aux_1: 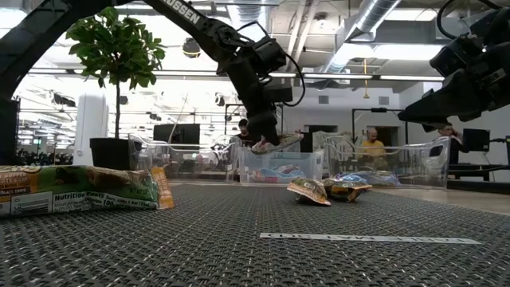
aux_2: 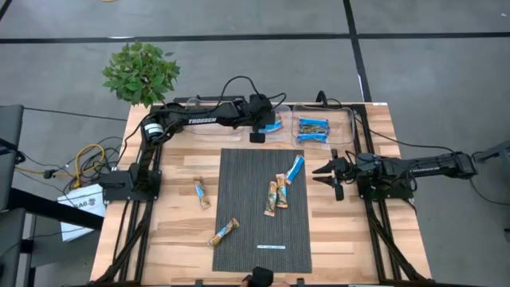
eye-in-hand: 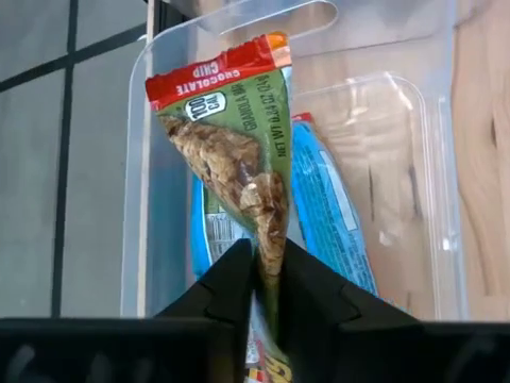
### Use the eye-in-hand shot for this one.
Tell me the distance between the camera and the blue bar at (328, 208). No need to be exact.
About 173 mm from the camera.

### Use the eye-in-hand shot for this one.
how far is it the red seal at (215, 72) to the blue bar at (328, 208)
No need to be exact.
roughly 98 mm

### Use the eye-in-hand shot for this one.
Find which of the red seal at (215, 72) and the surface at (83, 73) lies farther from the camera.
My answer is the surface at (83, 73).

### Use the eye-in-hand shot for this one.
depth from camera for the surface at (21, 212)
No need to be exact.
Depth: 1803 mm.

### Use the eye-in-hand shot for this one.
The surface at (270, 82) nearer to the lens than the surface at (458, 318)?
Yes

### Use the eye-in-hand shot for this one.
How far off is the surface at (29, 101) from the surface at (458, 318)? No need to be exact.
About 2291 mm apart.

